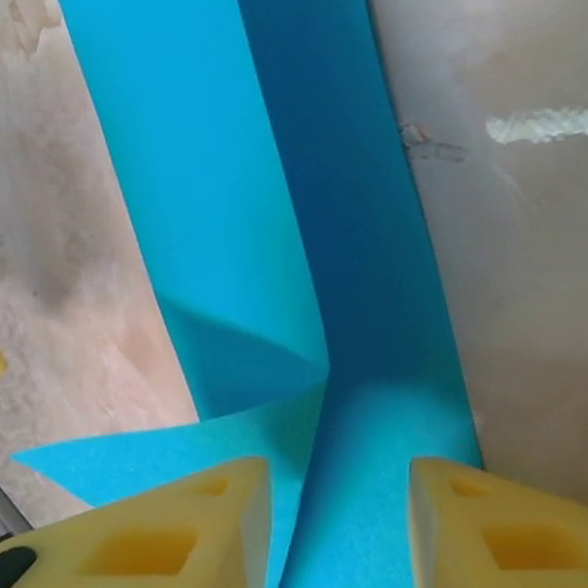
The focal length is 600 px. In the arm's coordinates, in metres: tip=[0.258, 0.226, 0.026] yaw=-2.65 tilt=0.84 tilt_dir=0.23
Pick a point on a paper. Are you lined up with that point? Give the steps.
Paper: pixel (231, 161)
Going straight down, the gripper lands at: (399, 452)
Offset right in the image ≈ -0.042 m
Offset up in the image ≈ 0.046 m
Image right, in the arm's axes = (cos(yaw), sin(yaw)) = (cos(-2.65), sin(-2.65)) = (-0.882, -0.472)
Image up, in the arm's axes = (-sin(yaw), cos(yaw)) = (0.472, -0.882)
Move = offset right × image right + offset up × image up = -0.042 × (-0.882, -0.472) + 0.046 × (0.472, -0.882) = (0.059, -0.021) m
New position = tip + move = (0.258, 0.226) + (0.059, -0.021) = (0.317, 0.205) m
Length of the move = √(0.059² + (-0.021)²) = 0.063 m
Lined up (within 0.02 m)? 0.063 ≥ 0.02, so no
